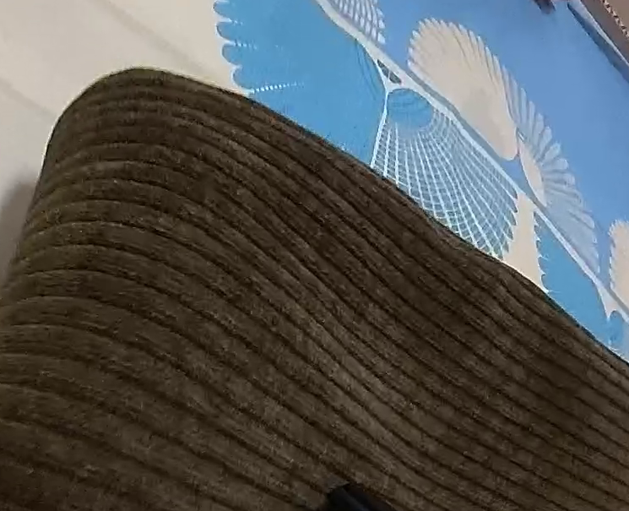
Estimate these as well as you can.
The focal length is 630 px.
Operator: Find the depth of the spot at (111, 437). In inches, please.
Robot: 3.9 in.
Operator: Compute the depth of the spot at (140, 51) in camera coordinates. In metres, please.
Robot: 0.270 m.
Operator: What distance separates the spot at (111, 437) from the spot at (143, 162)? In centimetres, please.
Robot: 6.1 cm.
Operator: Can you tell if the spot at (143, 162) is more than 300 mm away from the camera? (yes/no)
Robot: No.
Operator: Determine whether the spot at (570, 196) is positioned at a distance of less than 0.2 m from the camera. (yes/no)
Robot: No.
